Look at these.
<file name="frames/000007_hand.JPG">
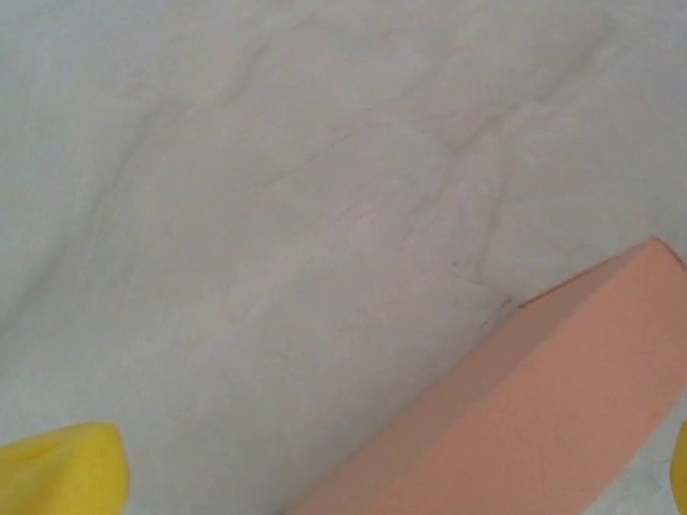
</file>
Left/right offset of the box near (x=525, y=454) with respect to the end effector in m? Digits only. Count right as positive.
0.036

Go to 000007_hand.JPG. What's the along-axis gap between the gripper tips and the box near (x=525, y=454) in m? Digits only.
0.053

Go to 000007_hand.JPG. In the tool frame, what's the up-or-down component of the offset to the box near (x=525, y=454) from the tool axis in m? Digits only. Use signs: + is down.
0.056

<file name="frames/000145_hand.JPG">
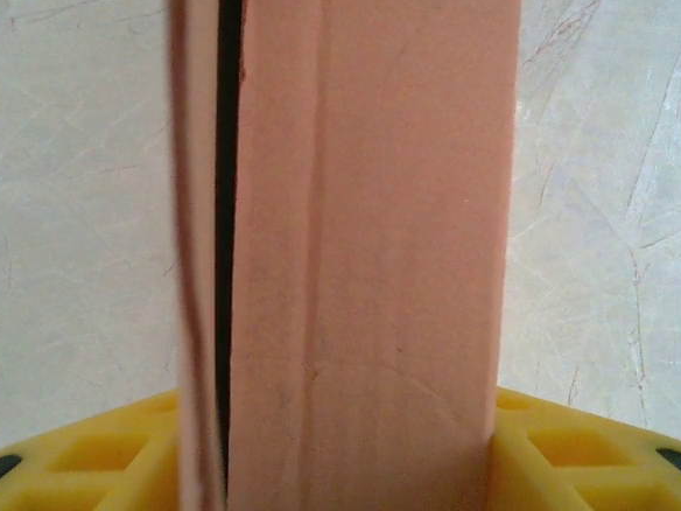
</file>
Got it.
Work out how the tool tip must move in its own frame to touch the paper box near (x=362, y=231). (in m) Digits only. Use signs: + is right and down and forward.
0.003, -0.045, -0.011

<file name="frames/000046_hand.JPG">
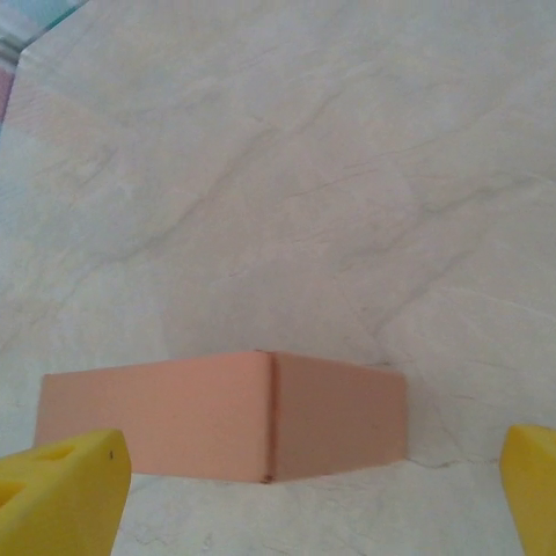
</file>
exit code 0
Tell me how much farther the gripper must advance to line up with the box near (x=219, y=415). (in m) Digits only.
0.049

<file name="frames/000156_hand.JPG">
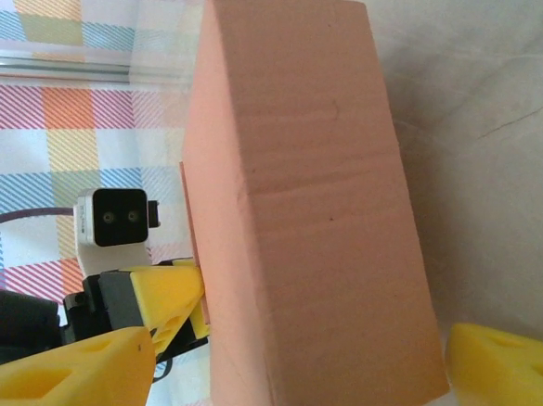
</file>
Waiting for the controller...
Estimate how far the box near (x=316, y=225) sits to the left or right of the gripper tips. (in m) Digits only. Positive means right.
0.004

